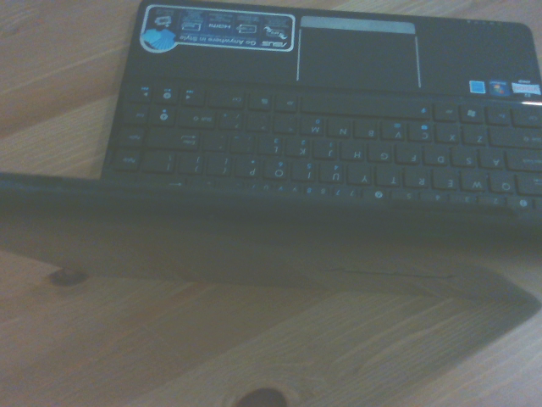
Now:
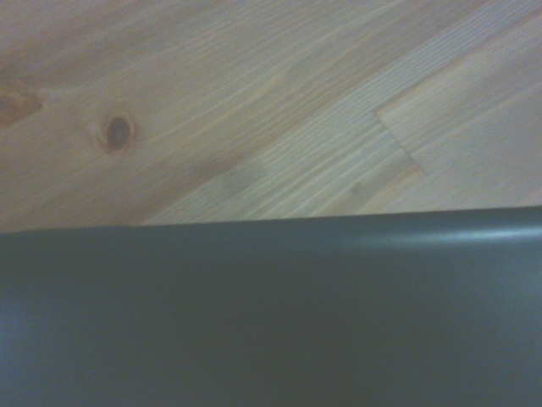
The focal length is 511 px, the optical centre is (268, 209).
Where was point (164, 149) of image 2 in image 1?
out of view
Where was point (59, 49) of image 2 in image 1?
out of view
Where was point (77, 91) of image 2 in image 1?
out of view
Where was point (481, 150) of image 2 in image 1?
out of view
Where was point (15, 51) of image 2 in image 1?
out of view
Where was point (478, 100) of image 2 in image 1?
out of view
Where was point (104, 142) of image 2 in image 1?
out of view
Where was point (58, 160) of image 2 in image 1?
out of view
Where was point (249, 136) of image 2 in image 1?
out of view
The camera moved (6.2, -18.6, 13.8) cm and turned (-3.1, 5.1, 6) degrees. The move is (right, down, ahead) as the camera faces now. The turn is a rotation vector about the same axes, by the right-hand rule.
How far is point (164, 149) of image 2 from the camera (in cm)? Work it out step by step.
Match in image 1: out of view, so can't triangulate
Estimated depth ≈ 27.4 cm
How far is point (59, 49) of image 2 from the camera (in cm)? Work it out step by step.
Match in image 1: out of view, so can't triangulate
Estimated depth ≈ 28.8 cm
